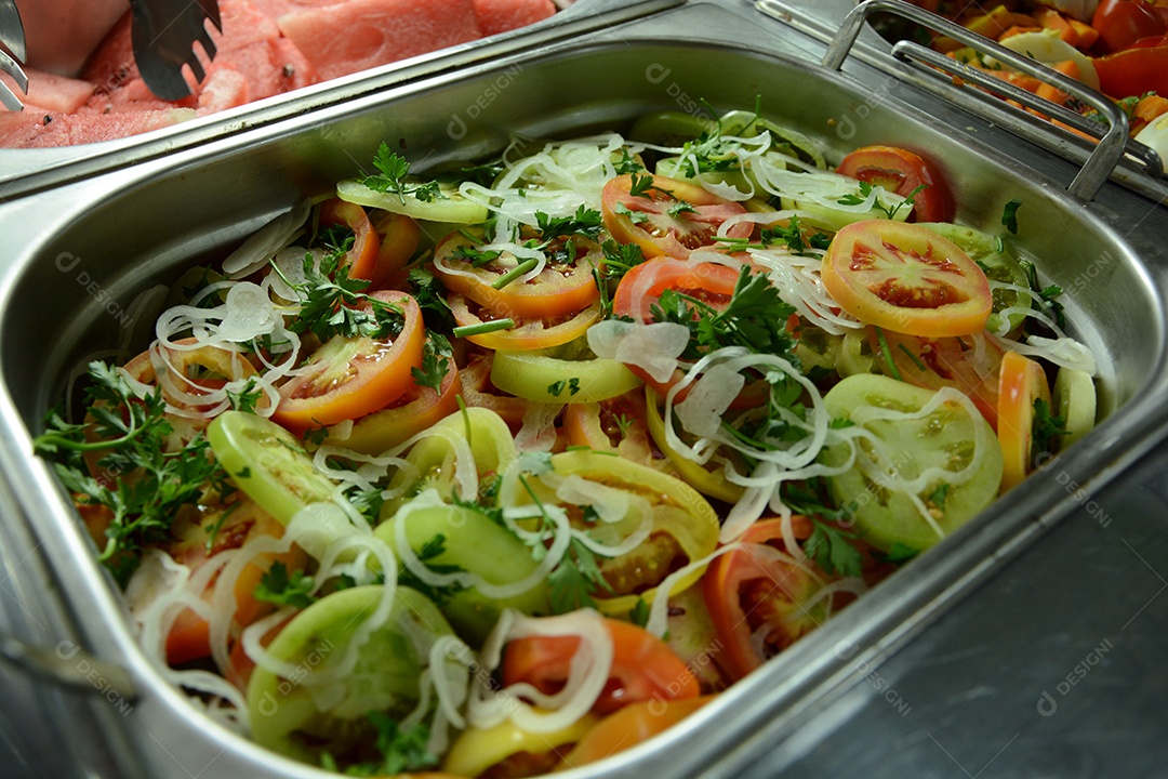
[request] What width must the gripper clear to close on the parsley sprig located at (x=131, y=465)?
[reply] 6.5cm
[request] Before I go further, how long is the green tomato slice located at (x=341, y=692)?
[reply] 6.7cm
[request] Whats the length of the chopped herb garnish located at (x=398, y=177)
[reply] 3.2cm
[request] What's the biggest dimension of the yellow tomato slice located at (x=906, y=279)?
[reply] 6.9cm
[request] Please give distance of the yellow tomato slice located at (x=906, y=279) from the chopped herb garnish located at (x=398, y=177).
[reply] 21.7cm
